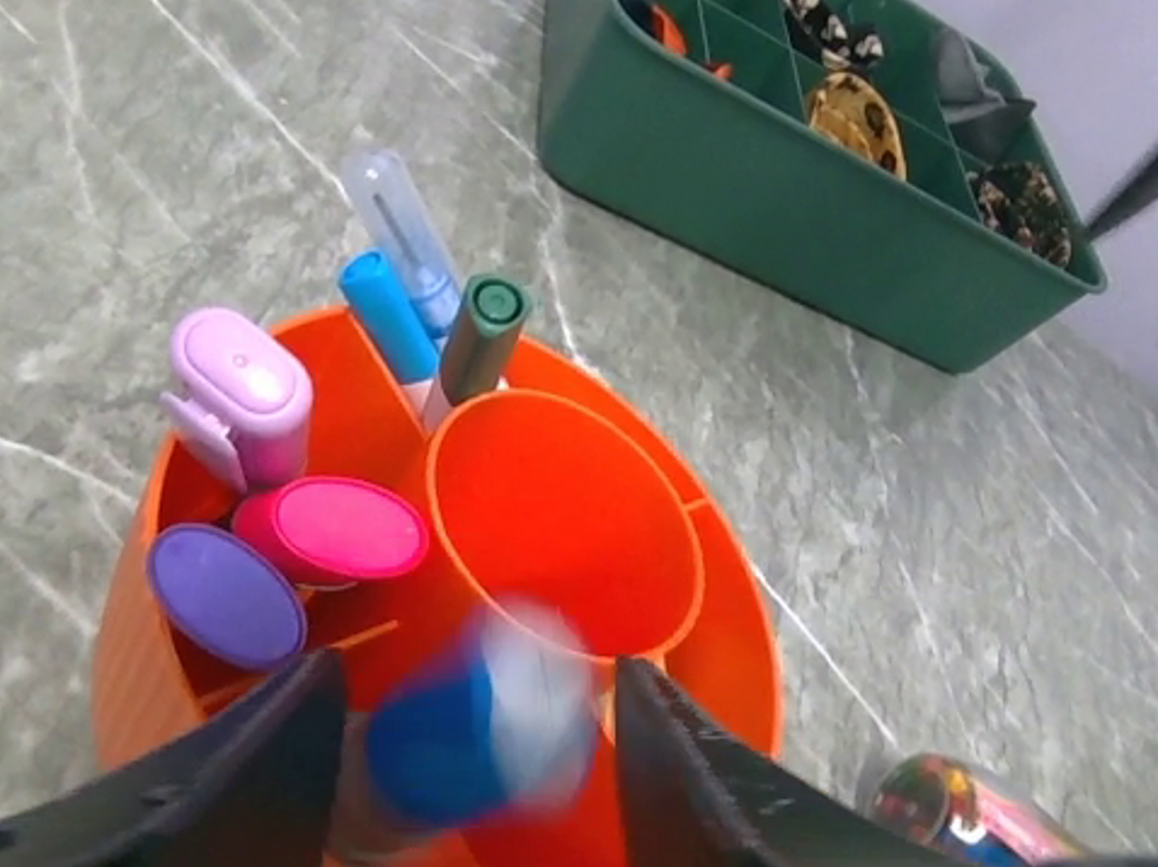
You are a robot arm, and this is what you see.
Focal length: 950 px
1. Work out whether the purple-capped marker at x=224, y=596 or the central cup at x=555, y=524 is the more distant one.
The central cup.
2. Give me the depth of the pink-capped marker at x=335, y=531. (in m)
0.150 metres.
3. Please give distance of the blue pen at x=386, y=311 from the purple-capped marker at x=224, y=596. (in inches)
3.4 inches.
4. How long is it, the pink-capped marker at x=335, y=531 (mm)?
31 millimetres.
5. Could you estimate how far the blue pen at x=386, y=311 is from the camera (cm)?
20.5 centimetres.
